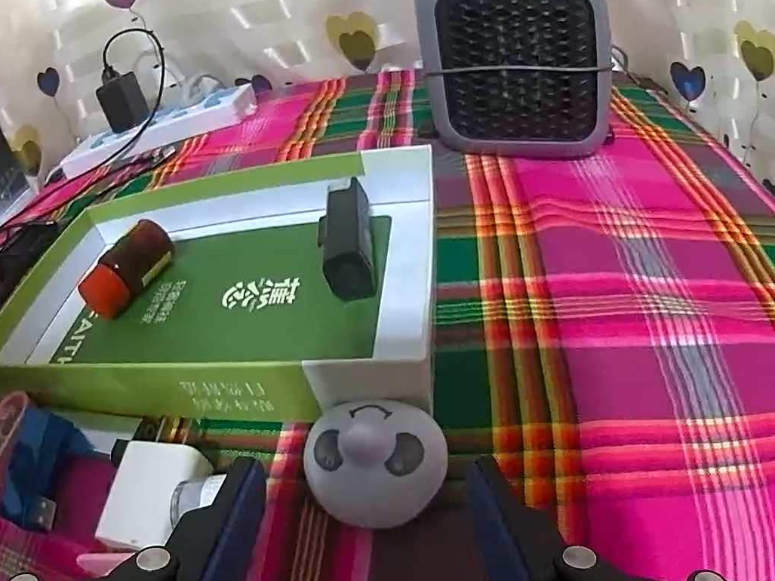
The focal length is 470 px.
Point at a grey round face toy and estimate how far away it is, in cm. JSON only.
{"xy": [375, 474], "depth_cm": 13.0}
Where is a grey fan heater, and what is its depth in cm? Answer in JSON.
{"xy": [515, 63], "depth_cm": 21.9}
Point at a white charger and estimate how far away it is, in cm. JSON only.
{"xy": [149, 485], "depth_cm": 13.9}
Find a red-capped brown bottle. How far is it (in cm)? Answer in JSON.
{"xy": [127, 268], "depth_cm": 22.5}
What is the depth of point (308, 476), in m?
0.141
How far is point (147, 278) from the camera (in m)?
0.239
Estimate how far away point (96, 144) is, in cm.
45.6
